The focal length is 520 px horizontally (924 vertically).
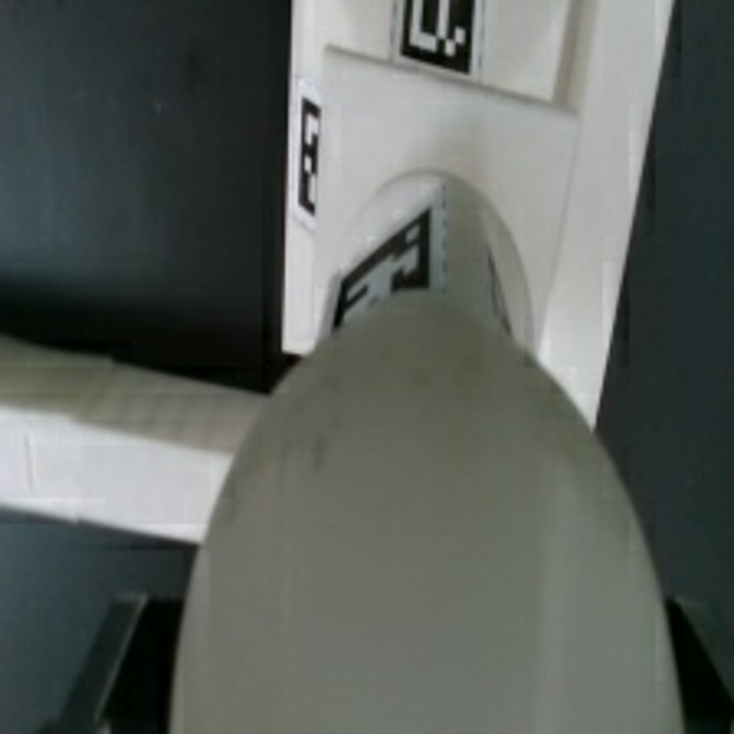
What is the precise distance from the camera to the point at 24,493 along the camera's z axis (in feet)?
0.58

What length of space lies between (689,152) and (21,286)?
0.24 metres

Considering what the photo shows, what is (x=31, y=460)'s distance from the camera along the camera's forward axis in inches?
6.87

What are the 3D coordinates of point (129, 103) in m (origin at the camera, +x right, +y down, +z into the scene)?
(-0.084, -0.050, 0.179)

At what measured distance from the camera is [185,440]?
17.6 cm

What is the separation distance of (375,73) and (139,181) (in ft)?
0.36

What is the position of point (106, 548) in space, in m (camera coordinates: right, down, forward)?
(-0.111, 0.044, 0.218)

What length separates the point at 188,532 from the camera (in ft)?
0.59

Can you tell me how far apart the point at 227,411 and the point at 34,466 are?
0.06 meters

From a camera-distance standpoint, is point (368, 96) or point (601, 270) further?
point (601, 270)

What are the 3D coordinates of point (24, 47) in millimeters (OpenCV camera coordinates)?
(-118, -60, 176)

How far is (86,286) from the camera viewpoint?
0.635 feet

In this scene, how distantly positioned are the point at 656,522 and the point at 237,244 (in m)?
0.18

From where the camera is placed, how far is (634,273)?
0.624 ft

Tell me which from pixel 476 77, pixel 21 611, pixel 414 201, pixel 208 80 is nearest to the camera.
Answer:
pixel 414 201

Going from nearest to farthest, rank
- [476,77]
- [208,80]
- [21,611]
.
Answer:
[476,77], [208,80], [21,611]

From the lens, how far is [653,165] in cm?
18.2

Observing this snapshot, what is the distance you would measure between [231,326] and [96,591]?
94mm

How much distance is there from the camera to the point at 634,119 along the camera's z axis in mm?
147

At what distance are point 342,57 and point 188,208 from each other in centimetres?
9.3

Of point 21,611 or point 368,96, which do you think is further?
point 21,611

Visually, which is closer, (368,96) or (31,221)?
(368,96)

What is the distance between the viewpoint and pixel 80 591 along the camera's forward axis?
0.22m
